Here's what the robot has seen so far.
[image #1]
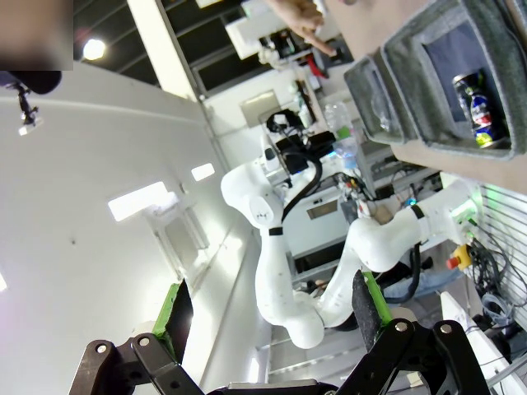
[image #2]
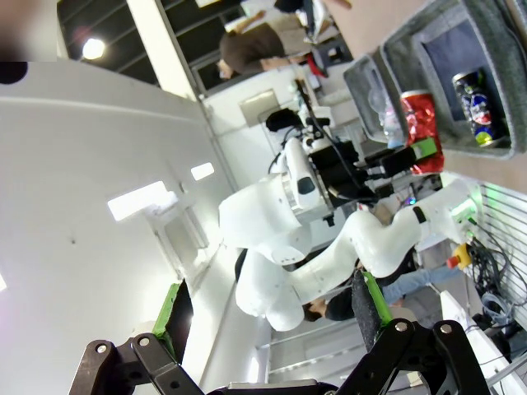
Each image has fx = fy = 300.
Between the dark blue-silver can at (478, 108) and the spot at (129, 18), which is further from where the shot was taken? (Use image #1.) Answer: the spot at (129, 18)
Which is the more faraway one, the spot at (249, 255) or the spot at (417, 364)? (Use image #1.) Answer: the spot at (249, 255)
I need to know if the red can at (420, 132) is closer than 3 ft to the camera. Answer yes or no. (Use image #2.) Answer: yes
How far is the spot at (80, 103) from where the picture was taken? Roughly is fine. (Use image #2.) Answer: 8 ft
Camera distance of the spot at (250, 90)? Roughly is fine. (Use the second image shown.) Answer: 19 ft
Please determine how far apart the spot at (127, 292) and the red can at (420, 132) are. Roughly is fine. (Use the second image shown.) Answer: 7 ft
